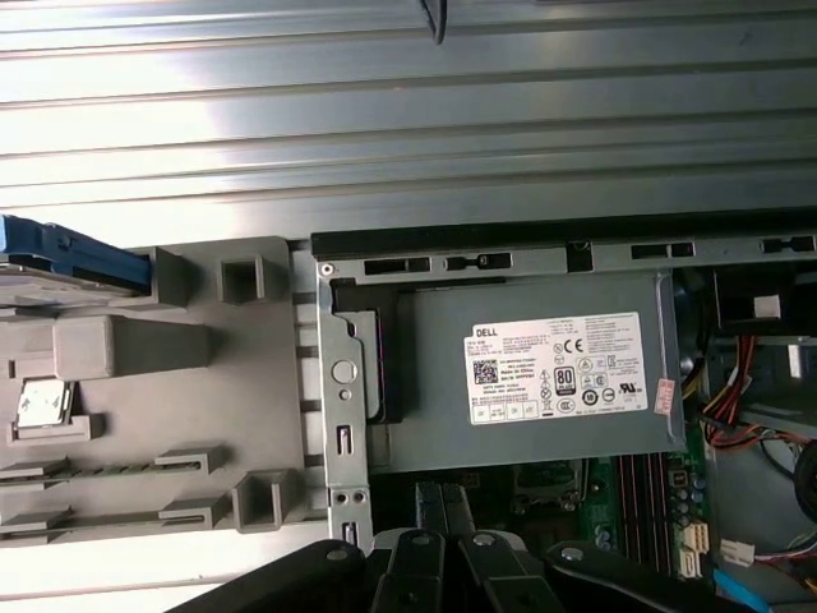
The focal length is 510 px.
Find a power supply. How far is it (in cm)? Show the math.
Pixel: (536, 385)
Endpoints: (402, 379), (677, 358)
Apparent size = √((677 − 402)² + (379 − 358)²) = 276 px
True size ≈ 12.0 cm
Distance from the camera = focal length × true size / apparent size = 510 × 12.0 / 276 = 22.2 cm
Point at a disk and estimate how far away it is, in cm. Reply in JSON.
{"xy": [77, 256], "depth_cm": 25.4}
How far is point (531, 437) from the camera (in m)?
0.216
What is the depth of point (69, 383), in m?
0.358
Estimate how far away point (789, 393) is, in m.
0.364
